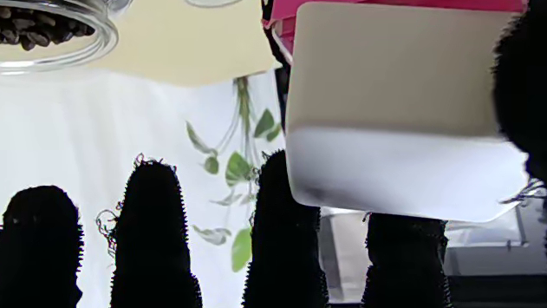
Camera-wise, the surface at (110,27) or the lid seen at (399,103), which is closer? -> The lid seen at (399,103).
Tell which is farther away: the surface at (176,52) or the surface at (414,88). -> The surface at (176,52).
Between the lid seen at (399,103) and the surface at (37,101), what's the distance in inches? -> 25.2 in.
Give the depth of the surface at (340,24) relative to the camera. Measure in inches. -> 3.7 in.
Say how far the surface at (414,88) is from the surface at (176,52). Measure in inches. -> 26.6 in.
